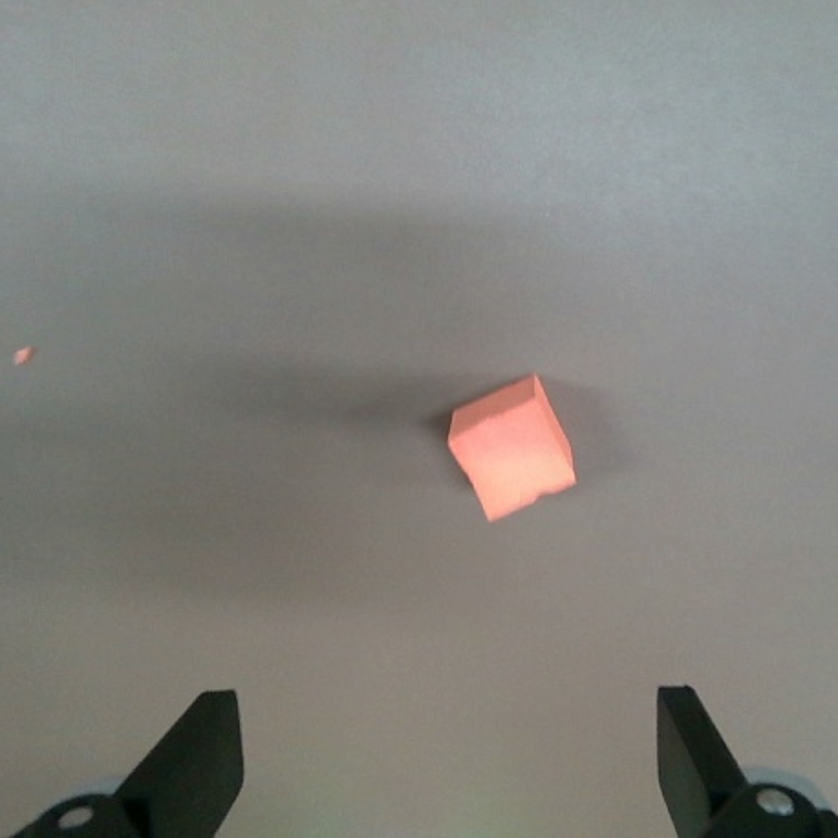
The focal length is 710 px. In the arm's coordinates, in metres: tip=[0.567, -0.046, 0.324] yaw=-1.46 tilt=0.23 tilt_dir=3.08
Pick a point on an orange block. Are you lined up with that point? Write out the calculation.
Orange block: at (505, 438)
Where the gripper would land: (494, 363)
Offset right in the picture ≈ 0.008 m
Offset up in the picture ≈ -0.033 m
Picture right, in the arm's axes = (cos(yaw), sin(yaw)) = (cos(-1.46), sin(-1.46)) = (0.111, -0.994)
Picture up, in the arm's axes = (-sin(yaw), cos(yaw)) = (0.994, 0.111)
Move = offset right * picture right + offset up * picture up = 0.008 * (0.111, -0.994) + (-0.033) * (0.994, 0.111) = (-0.032, -0.012) m
New position = tip + move = (0.567, -0.046) + (-0.032, -0.012) = (0.535, -0.058) m
Distance to move = sqrt((-0.032)^2 + (-0.012)^2) = 0.034 m
Lined up (within 0.02 m)? 0.034 >= 0.02, so no
